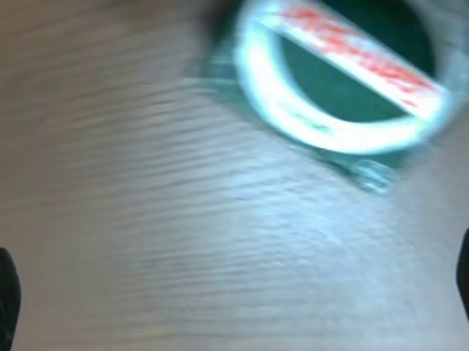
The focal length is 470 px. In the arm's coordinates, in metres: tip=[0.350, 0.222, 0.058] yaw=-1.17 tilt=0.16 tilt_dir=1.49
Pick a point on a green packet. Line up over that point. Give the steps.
Green packet: at (369, 32)
Spot straight below the gripper: (256, 144)
Offset right in the picture ≈ 0.030 m
Offset up in the picture ≈ 0.045 m
Picture right, in the arm's axes = (cos(yaw), sin(yaw)) = (cos(-1.17), sin(-1.17)) = (0.390, -0.921)
Picture up, in the arm's axes = (-sin(yaw), cos(yaw)) = (0.921, 0.390)
Move = offset right × picture right + offset up × picture up = 0.030 × (0.390, -0.921) + 0.045 × (0.921, 0.390) = (0.053, -0.010) m
Target = tip + move = (0.350, 0.222) + (0.053, -0.010) = (0.403, 0.212) m
Distance to move = √(0.053² + (-0.010)²) = 0.054 m
Already lined up (within 0.02 m)? 0.054 ≥ 0.02, so no
